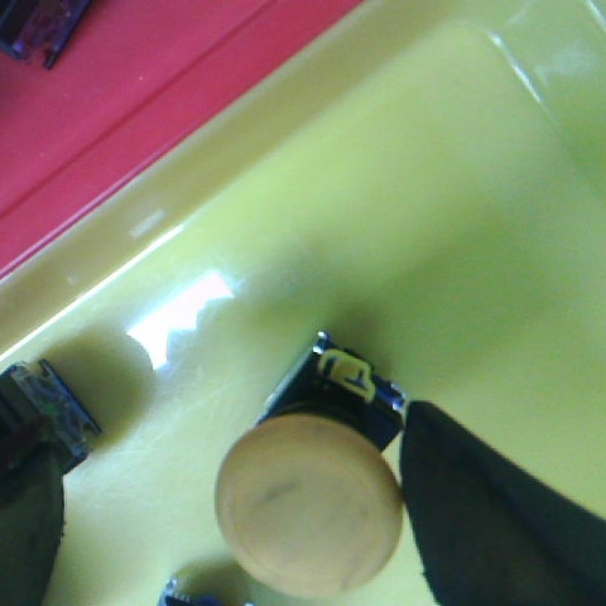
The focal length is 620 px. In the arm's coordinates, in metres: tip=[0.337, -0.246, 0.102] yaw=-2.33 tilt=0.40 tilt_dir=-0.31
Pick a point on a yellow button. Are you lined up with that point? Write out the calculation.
Yellow button: at (308, 501)
Spot straight below the gripper: (237, 456)
Error right in the picture ≈ 0.013 m
Error up in the picture ≈ -0.007 m
Picture right, in the arm's axes = (cos(yaw), sin(yaw)) = (cos(-2.33), sin(-2.33)) = (-0.688, -0.725)
Picture up, in the arm's axes = (-sin(yaw), cos(yaw)) = (0.725, -0.688)
Move = error right × picture right + error up × picture up = 0.013 × (-0.688, -0.725) + (-0.007) × (0.725, -0.688) = (-0.014, -0.005) m
Target = tip + move = (0.337, -0.246) + (-0.014, -0.005) = (0.323, -0.251) m
Length of the move = √((-0.014)² + (-0.005)²) = 0.015 m
Lined up (within 0.02 m)? 0.015 < 0.02, so yes
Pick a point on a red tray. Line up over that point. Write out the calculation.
Red tray: at (39, 144)
Spot straight below the gripper: (237, 456)
Error right in the picture ≈ -0.077 m
Error up in the picture ≈ 0.083 m
Picture right, in the arm's axes = (cos(yaw), sin(yaw)) = (cos(-2.33), sin(-2.33)) = (-0.688, -0.725)
Picture up, in the arm's axes = (-sin(yaw), cos(yaw)) = (0.725, -0.688)
Move = error right × picture right + error up × picture up = -0.077 × (-0.688, -0.725) + 0.083 × (0.725, -0.688) = (0.113, -0.001) m
Target = tip + move = (0.337, -0.246) + (0.113, -0.001) = (0.450, -0.247) m
Length of the move = √(0.113² + (-0.001)²) = 0.113 m
Already lined up (within 0.02 m)? 0.113 ≥ 0.02, so no
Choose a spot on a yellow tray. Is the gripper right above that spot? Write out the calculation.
Yellow tray: at (414, 195)
Spot straight below the gripper: (237, 456)
Error right in the picture ≈ 0.043 m
Error up in the picture ≈ 0.060 m
Picture right, in the arm's axes = (cos(yaw), sin(yaw)) = (cos(-2.33), sin(-2.33)) = (-0.688, -0.725)
Picture up, in the arm's axes = (-sin(yaw), cos(yaw)) = (0.725, -0.688)
Move = error right × picture right + error up × picture up = 0.043 × (-0.688, -0.725) + 0.060 × (0.725, -0.688) = (0.014, -0.072) m
Target = tip + move = (0.337, -0.246) + (0.014, -0.072) = (0.351, -0.318) m
Length of the move = √(0.014² + (-0.072)²) = 0.073 m
Lined up (within 0.02 m)? 0.073 ≥ 0.02, so no
